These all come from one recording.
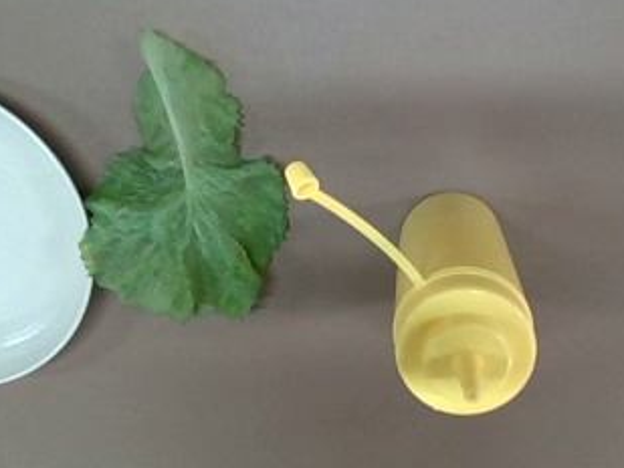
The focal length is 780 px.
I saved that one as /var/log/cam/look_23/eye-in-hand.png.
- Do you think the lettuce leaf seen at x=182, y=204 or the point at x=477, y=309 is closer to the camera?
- It's the point at x=477, y=309.
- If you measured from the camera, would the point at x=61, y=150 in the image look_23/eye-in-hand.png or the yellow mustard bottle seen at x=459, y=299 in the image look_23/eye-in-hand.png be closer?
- I'd say the yellow mustard bottle seen at x=459, y=299 in the image look_23/eye-in-hand.png.
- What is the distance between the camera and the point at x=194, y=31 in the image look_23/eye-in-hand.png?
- Approximately 46.9 cm.
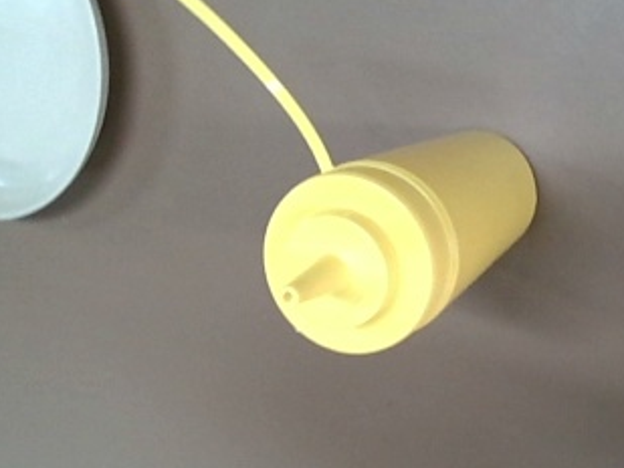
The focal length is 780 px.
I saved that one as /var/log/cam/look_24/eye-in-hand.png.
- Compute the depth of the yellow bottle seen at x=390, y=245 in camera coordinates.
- 24.5 cm from the camera.
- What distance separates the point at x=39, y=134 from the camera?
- Looks like 51.4 cm.
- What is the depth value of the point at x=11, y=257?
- Roughly 55.6 cm from the viewpoint.
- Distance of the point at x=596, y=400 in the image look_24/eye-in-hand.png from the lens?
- The point at x=596, y=400 in the image look_24/eye-in-hand.png sits about 39.1 cm away.
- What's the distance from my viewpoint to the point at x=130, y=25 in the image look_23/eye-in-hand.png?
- 47.3 cm, roughly.
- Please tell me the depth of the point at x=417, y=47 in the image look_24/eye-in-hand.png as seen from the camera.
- That's 39.6 cm.
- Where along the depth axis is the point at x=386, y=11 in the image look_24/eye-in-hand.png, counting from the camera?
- That's 40.0 cm.
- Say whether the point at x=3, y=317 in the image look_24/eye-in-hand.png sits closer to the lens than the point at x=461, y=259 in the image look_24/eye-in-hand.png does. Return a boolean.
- false
